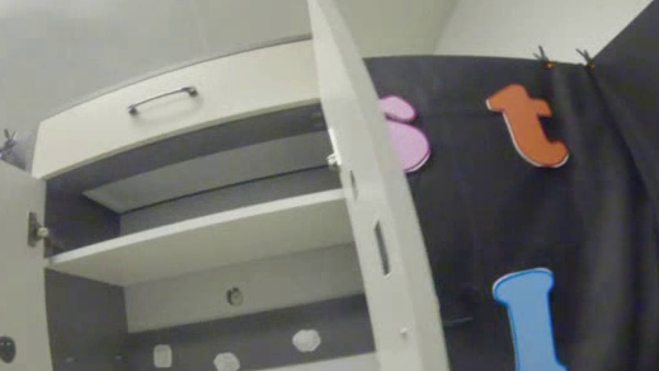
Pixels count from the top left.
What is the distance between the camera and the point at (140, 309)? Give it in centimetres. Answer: That's 72.3 centimetres.
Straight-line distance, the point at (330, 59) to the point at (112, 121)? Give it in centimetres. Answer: I'd say 44.4 centimetres.
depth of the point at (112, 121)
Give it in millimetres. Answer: It's 619 millimetres away.
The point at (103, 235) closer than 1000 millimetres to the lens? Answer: yes
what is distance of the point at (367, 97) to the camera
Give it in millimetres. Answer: I'd estimate 279 millimetres.
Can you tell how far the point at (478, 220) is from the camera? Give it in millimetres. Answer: Roughly 897 millimetres from the viewpoint.
